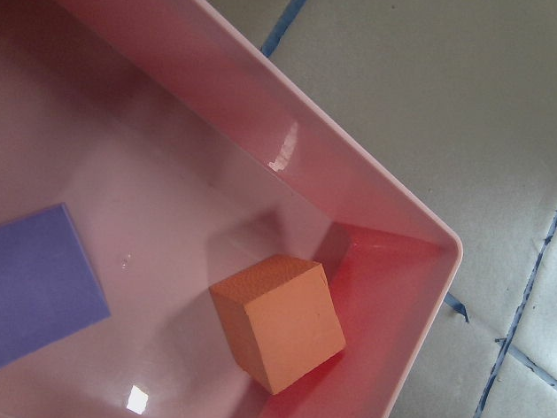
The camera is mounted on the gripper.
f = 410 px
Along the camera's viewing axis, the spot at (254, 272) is 29.5 centimetres out.
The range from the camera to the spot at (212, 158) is 29.5 centimetres.
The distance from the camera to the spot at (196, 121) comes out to 28.9 centimetres.
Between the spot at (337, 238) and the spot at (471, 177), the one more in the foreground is the spot at (337, 238).
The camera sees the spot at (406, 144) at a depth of 38.5 centimetres.
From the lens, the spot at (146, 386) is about 27.6 centimetres away.
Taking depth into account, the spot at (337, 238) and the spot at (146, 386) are 18.2 centimetres apart.
